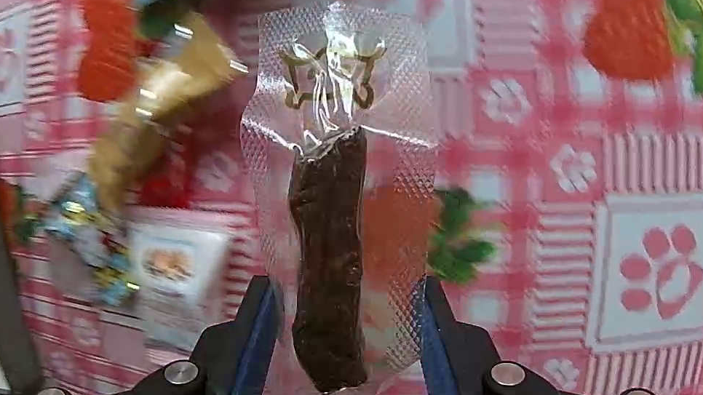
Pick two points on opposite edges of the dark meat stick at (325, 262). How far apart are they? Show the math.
Actual size ≈ 1.5 cm
Edges: (299, 262), (362, 262)
Apparent size = 362 − 299 = 63 px
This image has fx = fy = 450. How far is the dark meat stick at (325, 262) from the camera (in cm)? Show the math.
Distance from the camera = focal length × actual size ÷ apparent size = 450 × 1.5 ÷ 63 = 10.7 cm
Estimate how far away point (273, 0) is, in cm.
18.5
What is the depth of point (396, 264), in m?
0.107
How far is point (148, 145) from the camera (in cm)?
19.4
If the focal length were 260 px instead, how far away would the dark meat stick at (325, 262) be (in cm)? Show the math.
Distance from the camera = focal length × actual size ÷ apparent size = 260 × 1.5 ÷ 63 = 6.2 cm
